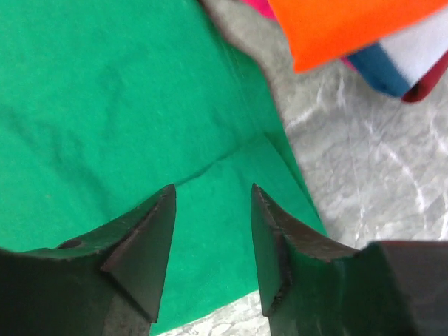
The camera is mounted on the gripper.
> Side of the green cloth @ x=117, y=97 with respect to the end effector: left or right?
Easy: left.
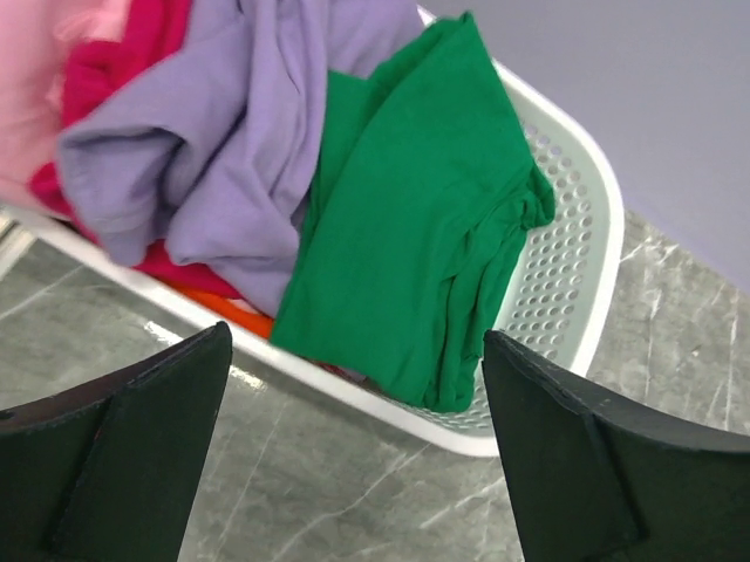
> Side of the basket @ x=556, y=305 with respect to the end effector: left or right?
Easy: right.
